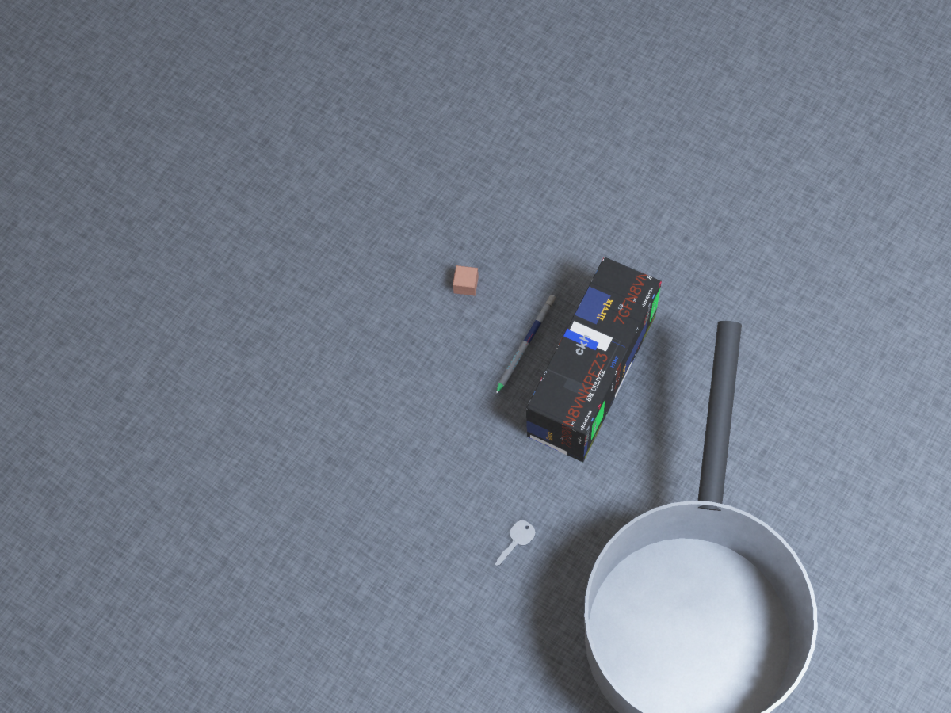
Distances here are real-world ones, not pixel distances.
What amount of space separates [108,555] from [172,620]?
93mm

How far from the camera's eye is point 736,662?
4.332 feet

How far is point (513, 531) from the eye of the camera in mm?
1376

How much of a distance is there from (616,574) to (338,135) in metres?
0.57

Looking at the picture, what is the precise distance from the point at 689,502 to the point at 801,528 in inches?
6.51

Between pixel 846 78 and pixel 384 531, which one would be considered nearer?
pixel 384 531

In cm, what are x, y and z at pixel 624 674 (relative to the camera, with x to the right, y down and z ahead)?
(13.9, 29.6, 132.1)

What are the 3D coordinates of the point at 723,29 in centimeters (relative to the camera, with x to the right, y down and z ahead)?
(27.6, -36.3, 157.9)

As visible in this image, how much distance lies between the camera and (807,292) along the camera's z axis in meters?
1.46

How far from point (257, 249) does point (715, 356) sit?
0.51 meters

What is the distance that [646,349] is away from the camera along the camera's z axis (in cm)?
144.3

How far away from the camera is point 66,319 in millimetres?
1486

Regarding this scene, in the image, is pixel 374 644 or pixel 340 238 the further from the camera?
pixel 340 238

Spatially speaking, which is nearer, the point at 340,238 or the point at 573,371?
the point at 573,371

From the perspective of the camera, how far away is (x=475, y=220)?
1.51 m

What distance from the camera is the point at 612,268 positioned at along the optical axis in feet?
4.53

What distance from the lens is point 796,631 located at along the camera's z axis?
1.29m
